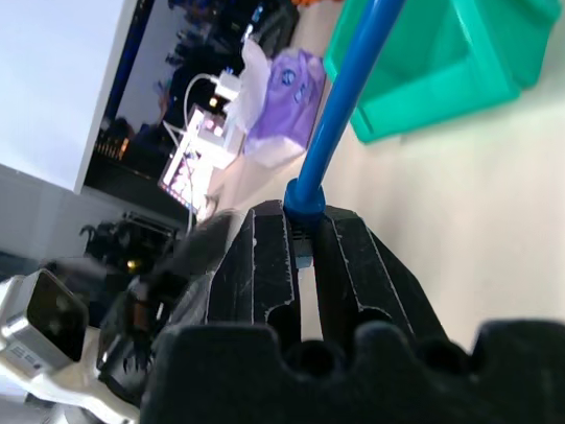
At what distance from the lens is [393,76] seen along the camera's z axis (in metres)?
0.278

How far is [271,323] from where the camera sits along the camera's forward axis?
0.066 m

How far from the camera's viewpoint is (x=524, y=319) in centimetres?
6.4

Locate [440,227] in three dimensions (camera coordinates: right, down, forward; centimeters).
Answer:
(8.6, 0.8, 23.0)

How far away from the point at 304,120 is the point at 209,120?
1.393ft

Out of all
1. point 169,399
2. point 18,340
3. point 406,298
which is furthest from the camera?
point 18,340

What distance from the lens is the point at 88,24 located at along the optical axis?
3.135 ft

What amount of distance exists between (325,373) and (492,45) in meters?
0.176

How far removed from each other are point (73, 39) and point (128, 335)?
1019mm

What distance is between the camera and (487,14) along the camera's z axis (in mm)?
181

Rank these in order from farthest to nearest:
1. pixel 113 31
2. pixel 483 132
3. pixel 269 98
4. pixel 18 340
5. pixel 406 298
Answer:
pixel 113 31, pixel 269 98, pixel 483 132, pixel 18 340, pixel 406 298

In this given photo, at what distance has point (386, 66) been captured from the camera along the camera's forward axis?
278 millimetres

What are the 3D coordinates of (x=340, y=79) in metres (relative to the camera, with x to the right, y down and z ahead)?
(0.011, -0.024, 0.077)

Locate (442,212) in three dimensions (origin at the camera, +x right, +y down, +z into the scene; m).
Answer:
(0.089, 0.000, 0.232)

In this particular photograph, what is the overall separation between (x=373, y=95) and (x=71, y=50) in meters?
1.010

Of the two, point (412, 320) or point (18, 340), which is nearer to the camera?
point (412, 320)

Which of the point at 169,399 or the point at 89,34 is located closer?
the point at 169,399

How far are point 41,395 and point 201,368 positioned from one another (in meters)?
0.194

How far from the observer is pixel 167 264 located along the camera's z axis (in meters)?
0.248

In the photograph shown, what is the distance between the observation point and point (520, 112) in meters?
0.214

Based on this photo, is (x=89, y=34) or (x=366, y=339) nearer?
(x=366, y=339)

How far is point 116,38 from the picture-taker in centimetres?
97.4
